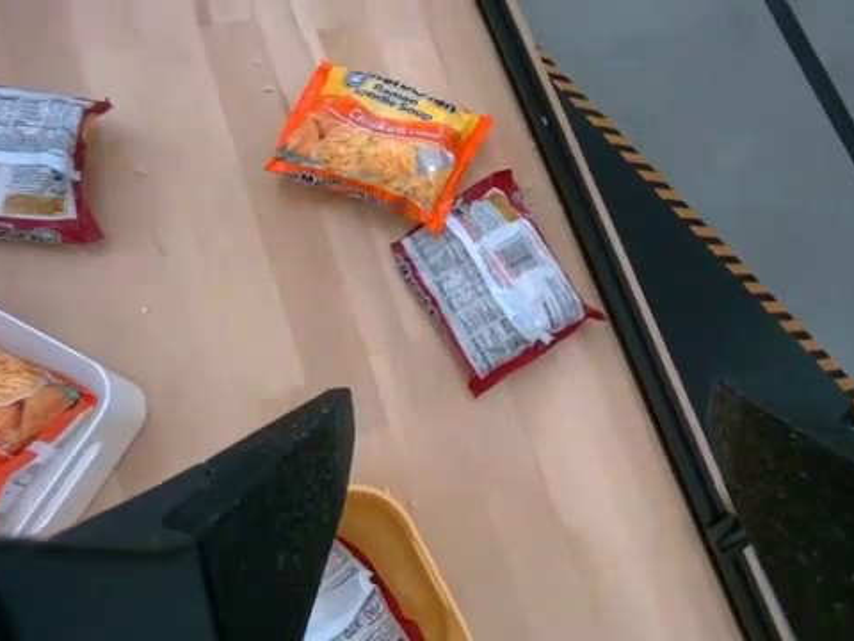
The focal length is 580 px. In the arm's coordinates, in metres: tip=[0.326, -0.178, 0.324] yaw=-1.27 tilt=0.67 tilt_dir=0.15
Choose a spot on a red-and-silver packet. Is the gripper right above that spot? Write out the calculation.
Red-and-silver packet: at (493, 287)
Spot straight below the gripper: (435, 477)
Error right in the picture ≈ 0.038 m
Error up in the picture ≈ 0.133 m
Picture right, in the arm's axes = (cos(yaw), sin(yaw)) = (cos(-1.27), sin(-1.27)) = (0.296, -0.955)
Picture up, in the arm's axes = (-sin(yaw), cos(yaw)) = (0.955, 0.296)
Move = error right * picture right + error up * picture up = 0.038 * (0.296, -0.955) + 0.133 * (0.955, 0.296) = (0.138, 0.003) m
Goal = tip + move = (0.326, -0.178) + (0.138, 0.003) = (0.464, -0.175) m
Distance to move = sqrt(0.138^2 + 0.003^2) = 0.138 m
Lined up (within 0.02 m)? 0.138 >= 0.02, so no
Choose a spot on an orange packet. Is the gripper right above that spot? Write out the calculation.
Orange packet: at (378, 143)
Spot straight below the gripper: (435, 477)
Error right in the picture ≈ -0.050 m
Error up in the picture ≈ 0.238 m
Picture right, in the arm's axes = (cos(yaw), sin(yaw)) = (cos(-1.27), sin(-1.27)) = (0.296, -0.955)
Picture up, in the arm's axes = (-sin(yaw), cos(yaw)) = (0.955, 0.296)
Move = error right * picture right + error up * picture up = -0.050 * (0.296, -0.955) + 0.238 * (0.955, 0.296) = (0.212, 0.118) m
Goal = tip + move = (0.326, -0.178) + (0.212, 0.118) = (0.538, -0.060) m
Distance to move = sqrt(0.212^2 + 0.118^2) = 0.243 m
Lined up (within 0.02 m)? 0.243 >= 0.02, so no
